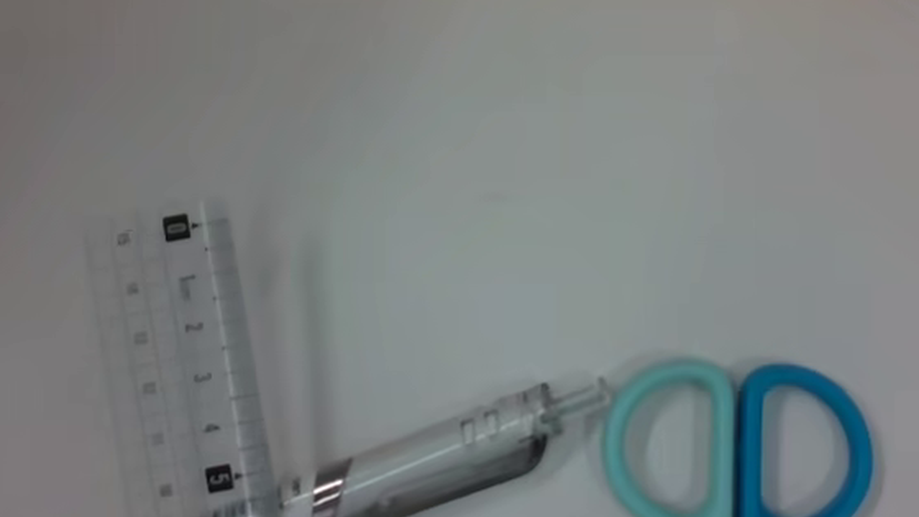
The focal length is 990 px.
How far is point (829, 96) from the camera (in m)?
0.216
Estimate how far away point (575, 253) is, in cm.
21.3
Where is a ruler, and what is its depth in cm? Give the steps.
Position in the image: (163, 266)
Endpoints: (118, 446), (264, 423)
Span in the image = √((264 - 118)² + (446 - 423)²) = 148 px
Actual span ≈ 3.1 cm
Depth = focal length · actual span / span in the image = 990 · 3.1 / 148 = 20.7 cm
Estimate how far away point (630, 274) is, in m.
0.211
